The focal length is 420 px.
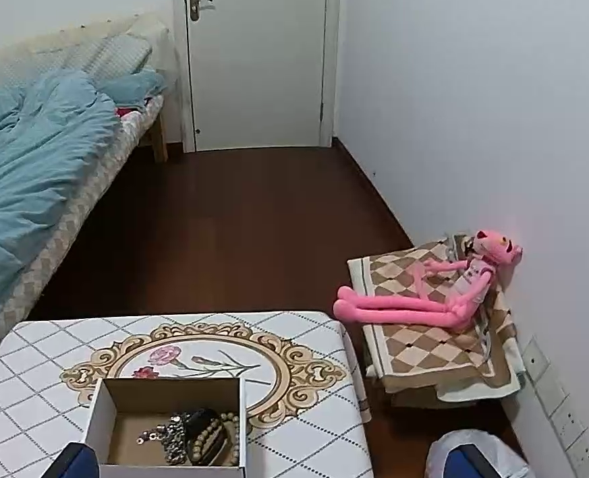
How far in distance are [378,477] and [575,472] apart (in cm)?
45.5

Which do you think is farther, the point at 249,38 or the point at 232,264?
the point at 249,38

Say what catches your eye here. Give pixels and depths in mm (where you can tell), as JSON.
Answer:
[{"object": "small open cardboard box", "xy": [169, 476], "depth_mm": 356}, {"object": "beige bead bracelet", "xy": [230, 442]}, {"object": "silver chain", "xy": [164, 439]}, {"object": "black bracelet", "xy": [198, 426]}]

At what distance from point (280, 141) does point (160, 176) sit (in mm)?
787

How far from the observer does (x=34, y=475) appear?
373 millimetres

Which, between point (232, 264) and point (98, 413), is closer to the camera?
point (98, 413)

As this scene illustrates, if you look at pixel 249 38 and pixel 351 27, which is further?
pixel 249 38

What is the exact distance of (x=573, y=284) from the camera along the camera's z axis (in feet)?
2.27

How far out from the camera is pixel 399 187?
165.9 centimetres

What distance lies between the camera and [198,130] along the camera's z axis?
248.1cm

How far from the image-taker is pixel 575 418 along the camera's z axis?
63.6 centimetres

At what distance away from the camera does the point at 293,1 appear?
83.54 inches

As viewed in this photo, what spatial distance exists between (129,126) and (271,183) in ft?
2.72

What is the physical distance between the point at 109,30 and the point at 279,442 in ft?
7.52

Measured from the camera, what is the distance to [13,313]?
65.0 centimetres

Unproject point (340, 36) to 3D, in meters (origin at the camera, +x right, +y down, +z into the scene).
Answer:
(0.280, -1.229, 2.275)

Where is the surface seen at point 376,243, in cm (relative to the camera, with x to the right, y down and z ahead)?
(34.0, 1.1, 171.0)

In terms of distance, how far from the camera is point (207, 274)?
147.8 centimetres
